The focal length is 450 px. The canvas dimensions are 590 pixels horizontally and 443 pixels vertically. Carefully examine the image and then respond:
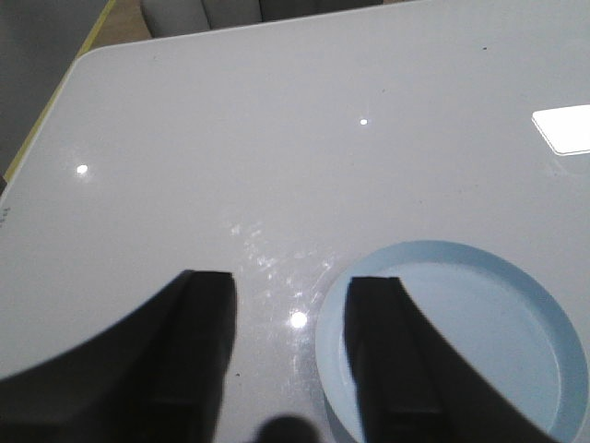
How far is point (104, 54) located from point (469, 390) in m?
0.812

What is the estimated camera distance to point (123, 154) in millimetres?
564

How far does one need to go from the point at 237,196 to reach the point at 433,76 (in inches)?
12.27

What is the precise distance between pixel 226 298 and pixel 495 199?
15.56 inches

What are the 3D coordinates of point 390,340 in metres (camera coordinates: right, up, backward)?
(0.018, -0.027, -0.088)

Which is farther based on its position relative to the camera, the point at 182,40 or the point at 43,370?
the point at 182,40

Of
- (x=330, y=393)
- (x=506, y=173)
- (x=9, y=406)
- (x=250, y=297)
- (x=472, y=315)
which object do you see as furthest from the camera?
(x=506, y=173)

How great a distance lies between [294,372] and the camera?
1.137 ft

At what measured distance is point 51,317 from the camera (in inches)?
16.04

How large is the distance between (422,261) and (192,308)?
0.331 meters

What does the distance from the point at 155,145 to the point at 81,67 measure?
10.98 inches

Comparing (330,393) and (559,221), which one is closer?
(330,393)

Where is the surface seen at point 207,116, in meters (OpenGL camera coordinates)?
(-0.116, 0.111, -0.598)

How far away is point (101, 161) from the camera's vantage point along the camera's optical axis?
1.834 feet

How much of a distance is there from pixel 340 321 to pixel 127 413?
0.305 m

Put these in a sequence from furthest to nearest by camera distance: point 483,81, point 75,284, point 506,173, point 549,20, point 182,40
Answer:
point 182,40, point 549,20, point 483,81, point 506,173, point 75,284

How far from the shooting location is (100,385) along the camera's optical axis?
0.069 metres

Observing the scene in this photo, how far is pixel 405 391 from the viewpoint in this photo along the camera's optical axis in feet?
0.246

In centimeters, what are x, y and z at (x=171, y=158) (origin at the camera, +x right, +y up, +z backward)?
(-14.9, 5.2, -54.6)

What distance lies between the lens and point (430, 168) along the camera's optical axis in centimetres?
48.0

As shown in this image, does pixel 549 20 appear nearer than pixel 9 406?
No

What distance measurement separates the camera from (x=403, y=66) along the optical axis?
0.622m

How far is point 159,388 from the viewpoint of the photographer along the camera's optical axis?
80 mm
